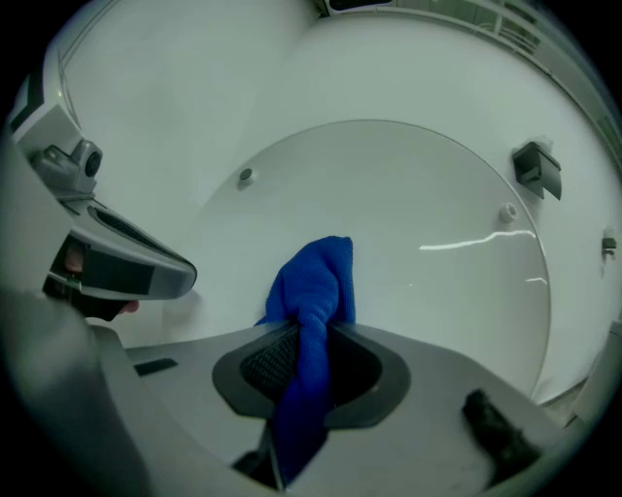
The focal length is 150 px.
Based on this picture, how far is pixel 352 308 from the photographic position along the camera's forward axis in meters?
0.109

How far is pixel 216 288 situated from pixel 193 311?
41 millimetres

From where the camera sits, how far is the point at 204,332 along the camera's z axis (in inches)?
4.82

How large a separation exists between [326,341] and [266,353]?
4.6cm

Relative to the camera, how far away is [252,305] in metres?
0.127

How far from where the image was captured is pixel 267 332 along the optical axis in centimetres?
8.0

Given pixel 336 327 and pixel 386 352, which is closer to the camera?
pixel 386 352

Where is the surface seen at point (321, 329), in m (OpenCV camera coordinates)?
(0.005, 0.056, 0.093)

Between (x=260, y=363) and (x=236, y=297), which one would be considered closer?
(x=260, y=363)

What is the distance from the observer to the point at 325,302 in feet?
0.336

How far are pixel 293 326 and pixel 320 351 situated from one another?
0.026m

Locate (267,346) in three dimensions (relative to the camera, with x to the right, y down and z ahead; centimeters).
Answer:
(-2.3, 4.9, 6.3)

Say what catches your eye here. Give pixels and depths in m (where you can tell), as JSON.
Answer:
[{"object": "cloth", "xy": [313, 290], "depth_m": 0.107}, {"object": "lid", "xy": [428, 233]}]

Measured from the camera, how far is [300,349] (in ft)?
0.296

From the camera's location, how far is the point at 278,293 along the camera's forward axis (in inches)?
4.55

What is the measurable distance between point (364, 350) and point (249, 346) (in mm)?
56

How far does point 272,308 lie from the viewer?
113mm

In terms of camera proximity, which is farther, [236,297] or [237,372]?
[236,297]
